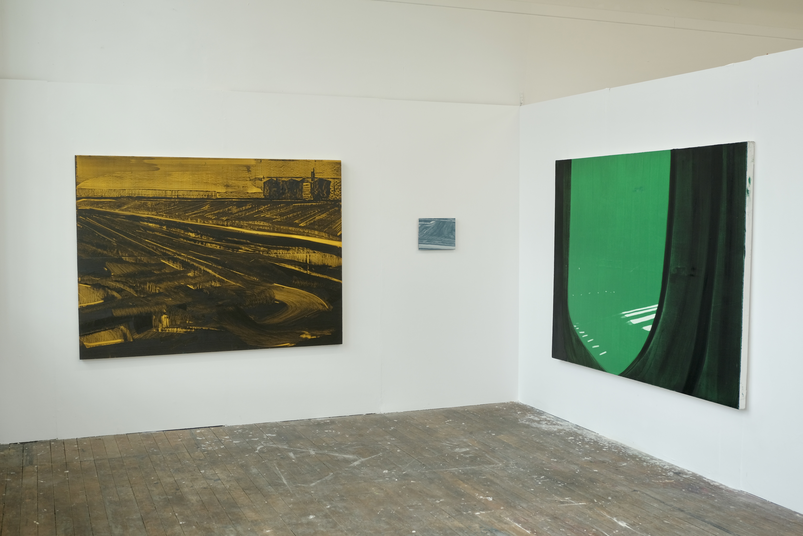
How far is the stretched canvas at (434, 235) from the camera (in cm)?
710.5
